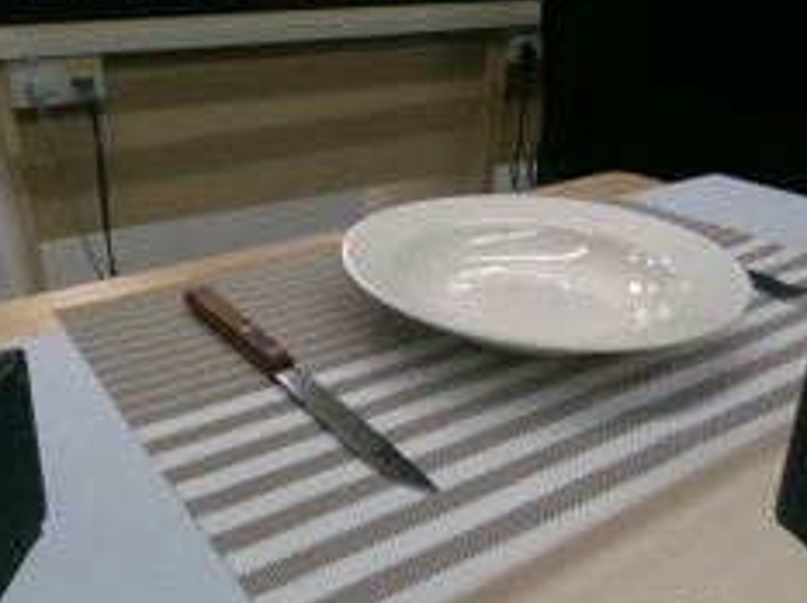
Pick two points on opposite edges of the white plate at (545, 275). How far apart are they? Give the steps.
Actual span: about 20.2 cm
Opposite edges: (355, 273), (742, 273)
Apparent span = 742 - 355 = 387 px
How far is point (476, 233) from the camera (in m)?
0.477
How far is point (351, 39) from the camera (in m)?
1.738
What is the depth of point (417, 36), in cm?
181.6
